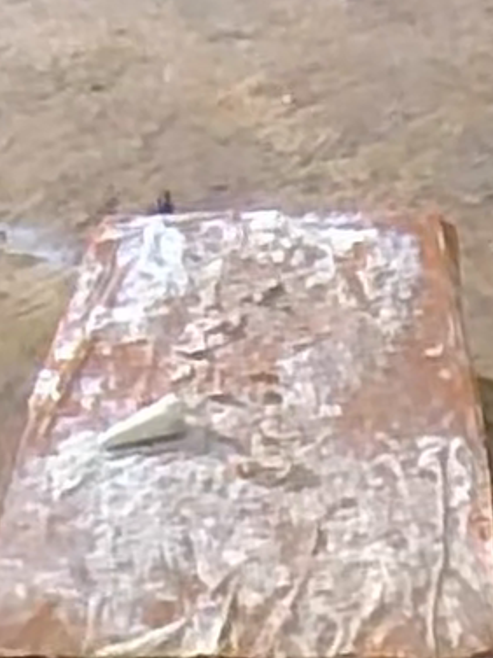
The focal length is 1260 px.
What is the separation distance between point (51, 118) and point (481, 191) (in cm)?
32.2

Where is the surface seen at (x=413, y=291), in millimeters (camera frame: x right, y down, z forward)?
(75, -17, 560)

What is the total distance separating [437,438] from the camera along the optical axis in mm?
478

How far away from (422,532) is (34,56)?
0.679 m

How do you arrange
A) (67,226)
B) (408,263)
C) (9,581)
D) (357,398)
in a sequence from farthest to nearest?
(67,226)
(408,263)
(357,398)
(9,581)

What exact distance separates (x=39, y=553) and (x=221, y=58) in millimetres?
638

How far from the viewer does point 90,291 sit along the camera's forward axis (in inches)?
22.50

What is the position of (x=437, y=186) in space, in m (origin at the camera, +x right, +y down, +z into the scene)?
(0.126, -0.093, 0.819)

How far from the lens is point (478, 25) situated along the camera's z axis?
1039mm

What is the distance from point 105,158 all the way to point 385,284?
0.357 metres

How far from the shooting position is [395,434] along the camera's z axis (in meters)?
0.481

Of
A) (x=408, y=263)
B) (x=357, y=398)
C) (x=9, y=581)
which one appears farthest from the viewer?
(x=408, y=263)

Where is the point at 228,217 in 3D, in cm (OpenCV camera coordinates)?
(-0.9, -5.4, 61.7)

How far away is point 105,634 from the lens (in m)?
0.410

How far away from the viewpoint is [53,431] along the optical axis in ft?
1.617

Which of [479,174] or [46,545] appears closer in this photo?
[46,545]

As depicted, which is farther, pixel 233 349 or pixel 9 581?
pixel 233 349

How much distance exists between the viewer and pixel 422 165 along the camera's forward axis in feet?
2.778

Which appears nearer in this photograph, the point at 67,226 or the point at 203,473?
the point at 203,473

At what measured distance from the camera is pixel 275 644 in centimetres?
40.2

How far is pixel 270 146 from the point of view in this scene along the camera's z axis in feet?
2.856

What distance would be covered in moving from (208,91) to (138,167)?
4.72 inches

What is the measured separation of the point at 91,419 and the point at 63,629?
0.346ft
